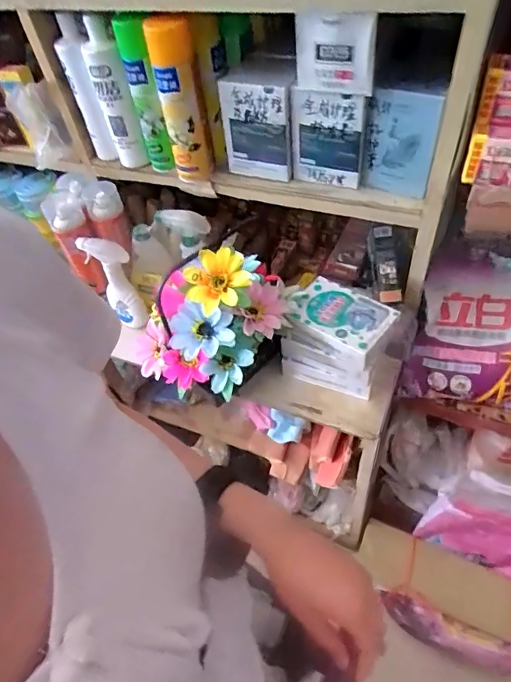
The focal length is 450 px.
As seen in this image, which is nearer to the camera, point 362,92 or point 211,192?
point 362,92

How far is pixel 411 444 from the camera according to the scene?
3.311ft

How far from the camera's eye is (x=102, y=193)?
2.638 feet

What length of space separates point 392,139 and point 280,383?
1.430 feet

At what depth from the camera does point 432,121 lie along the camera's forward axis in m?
0.601

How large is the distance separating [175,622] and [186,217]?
2.135 feet

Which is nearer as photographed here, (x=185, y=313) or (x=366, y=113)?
(x=366, y=113)

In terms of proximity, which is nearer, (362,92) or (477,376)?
(362,92)

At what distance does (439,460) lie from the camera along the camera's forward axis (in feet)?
3.693

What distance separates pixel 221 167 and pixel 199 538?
63.4 centimetres

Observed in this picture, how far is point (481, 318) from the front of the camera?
857mm

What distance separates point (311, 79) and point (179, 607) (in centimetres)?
61.0

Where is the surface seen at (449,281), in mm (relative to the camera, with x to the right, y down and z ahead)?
(377, -116, 874)

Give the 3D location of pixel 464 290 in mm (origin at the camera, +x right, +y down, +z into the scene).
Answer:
(403, -96, 865)

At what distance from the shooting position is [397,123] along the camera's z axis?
62.2cm

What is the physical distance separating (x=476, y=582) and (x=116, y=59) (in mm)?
1244

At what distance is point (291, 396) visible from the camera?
2.657 ft

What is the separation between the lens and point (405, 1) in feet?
1.550

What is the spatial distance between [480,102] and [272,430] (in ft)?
2.490

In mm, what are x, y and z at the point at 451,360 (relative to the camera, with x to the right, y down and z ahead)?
(380, 37, 870)

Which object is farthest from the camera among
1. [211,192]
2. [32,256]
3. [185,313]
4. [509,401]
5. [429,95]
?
[509,401]

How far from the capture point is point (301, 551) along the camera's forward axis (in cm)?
37.4

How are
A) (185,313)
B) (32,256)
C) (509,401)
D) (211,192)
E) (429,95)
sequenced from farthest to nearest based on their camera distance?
(509,401) → (211,192) → (185,313) → (429,95) → (32,256)
